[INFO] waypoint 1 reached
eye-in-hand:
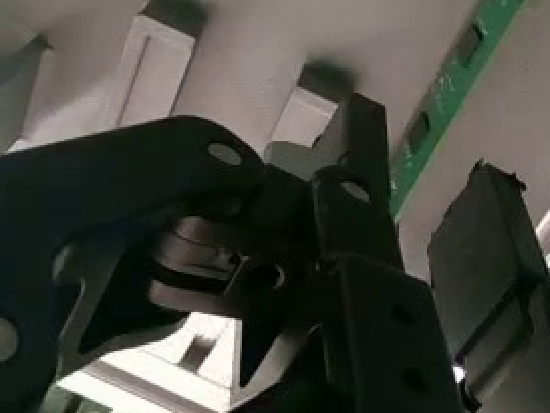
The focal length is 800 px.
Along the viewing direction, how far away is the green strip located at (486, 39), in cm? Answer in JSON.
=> {"result_cm": 20.5}
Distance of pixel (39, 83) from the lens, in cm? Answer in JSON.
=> {"result_cm": 25.1}
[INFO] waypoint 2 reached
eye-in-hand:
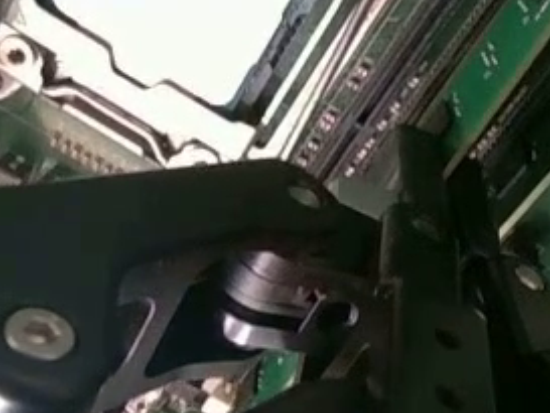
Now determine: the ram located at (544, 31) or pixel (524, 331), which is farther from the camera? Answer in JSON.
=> {"result": "ram located at (544, 31)"}
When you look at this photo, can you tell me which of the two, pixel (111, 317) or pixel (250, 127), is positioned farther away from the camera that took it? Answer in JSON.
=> {"result": "pixel (250, 127)"}
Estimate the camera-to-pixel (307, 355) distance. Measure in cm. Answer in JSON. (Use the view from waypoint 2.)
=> {"result_cm": 11.7}
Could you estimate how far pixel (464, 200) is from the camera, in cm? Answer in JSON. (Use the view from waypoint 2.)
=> {"result_cm": 14.2}
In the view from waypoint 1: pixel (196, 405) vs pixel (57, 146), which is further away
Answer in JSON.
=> {"result": "pixel (196, 405)"}
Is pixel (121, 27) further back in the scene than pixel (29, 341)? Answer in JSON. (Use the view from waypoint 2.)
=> {"result": true}
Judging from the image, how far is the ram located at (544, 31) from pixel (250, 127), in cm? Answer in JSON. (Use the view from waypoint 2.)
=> {"result_cm": 6.7}
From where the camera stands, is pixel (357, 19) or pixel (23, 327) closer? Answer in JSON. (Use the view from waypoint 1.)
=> {"result": "pixel (23, 327)"}
